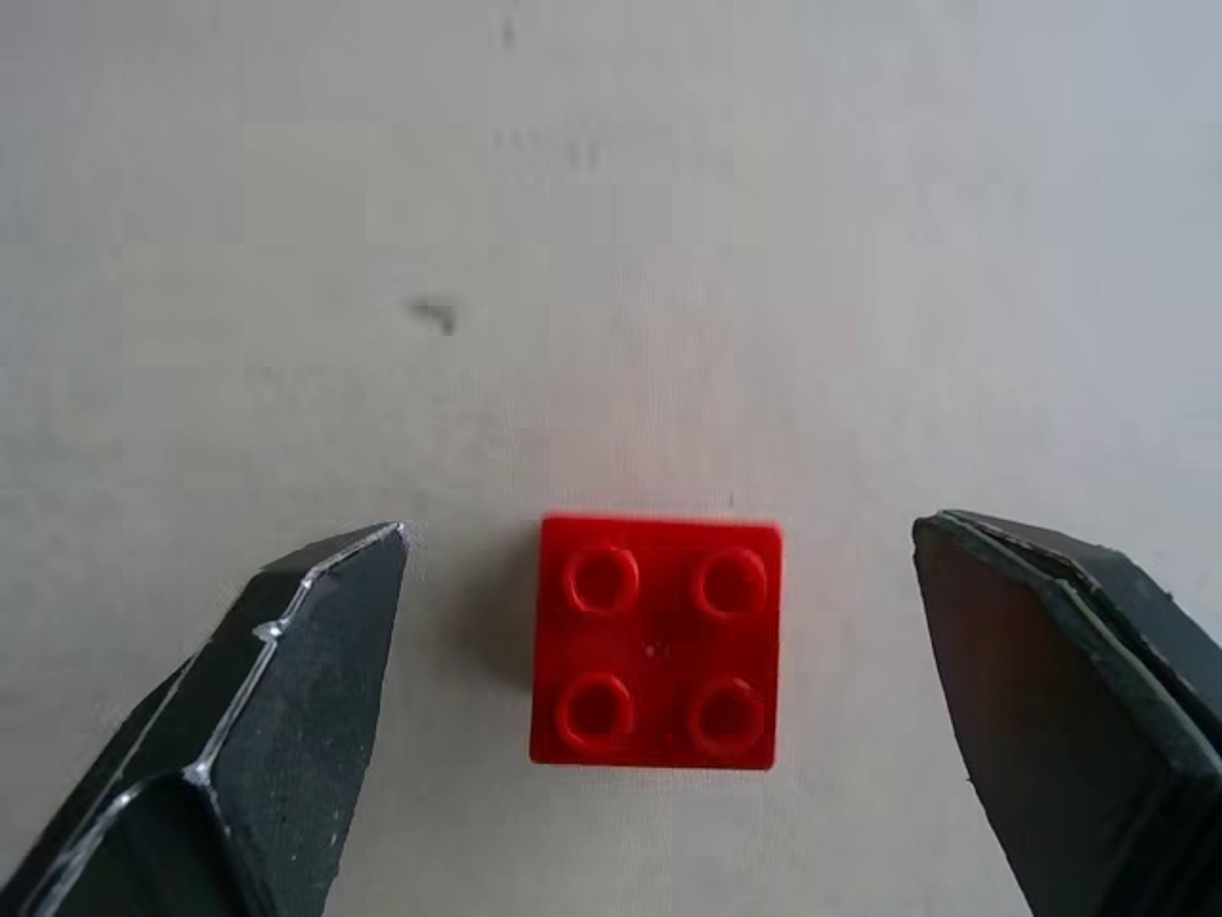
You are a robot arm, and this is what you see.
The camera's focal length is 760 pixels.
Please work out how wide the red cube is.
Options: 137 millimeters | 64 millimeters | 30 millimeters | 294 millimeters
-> 30 millimeters
